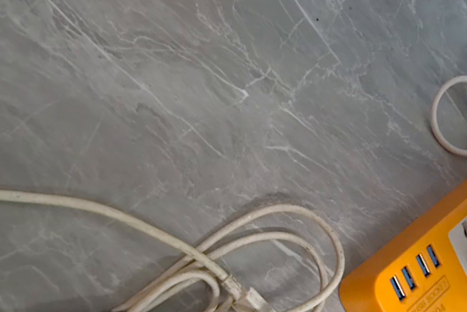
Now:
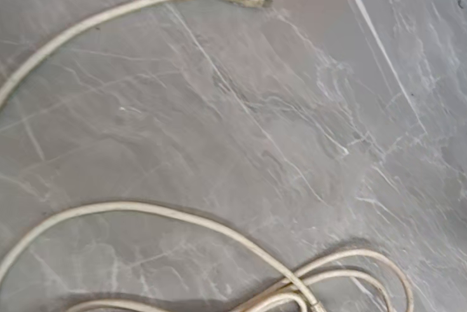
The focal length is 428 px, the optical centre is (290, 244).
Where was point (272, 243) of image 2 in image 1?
[165, 215]
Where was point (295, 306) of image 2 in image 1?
[204, 286]
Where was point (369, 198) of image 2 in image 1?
[281, 145]
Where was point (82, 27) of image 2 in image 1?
out of view
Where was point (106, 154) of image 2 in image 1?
out of view
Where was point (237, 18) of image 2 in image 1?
out of view
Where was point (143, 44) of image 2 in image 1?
out of view
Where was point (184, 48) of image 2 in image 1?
out of view
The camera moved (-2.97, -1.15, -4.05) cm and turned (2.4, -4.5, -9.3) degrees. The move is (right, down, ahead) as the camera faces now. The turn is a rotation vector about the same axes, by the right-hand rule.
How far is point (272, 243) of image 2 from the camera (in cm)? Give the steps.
Same point in image 1: (165, 215)
Lens distortion: small
Without the rotation = (165, 215) rotated by (-2.4, 4.5, 9.3) degrees = (206, 217)
Disparity in x = 206 - 272 = -66 px
Pixels from centre = 206 - 290 = -84 px
Depth = (focal length * move right - pixels from centre * move ahead) / disparity = (428 * (-2.97) - (-84) * (-4.05)) / (-66) = (-1271.16 - 340.2) / (-66) = -1611.36 / (-66) = 24.4 cm
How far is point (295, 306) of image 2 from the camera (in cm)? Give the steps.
Same point in image 1: (204, 286)
Lens distortion: small
Without the rotation = (204, 286) rotated by (-2.4, 4.5, 9.3) degrees = (231, 292)
Disparity in x = 231 - 295 = -64 px
Pixels from centre = 231 - 290 = -59 px
Depth = (focal length * move right - pixels from centre * move ahead) / disparity = (428 * (-2.97) - (-59) * (-4.05)) / (-64) = (-1271.16 - 238.95) / (-64) = -1510.11 / (-64) = 23.6 cm
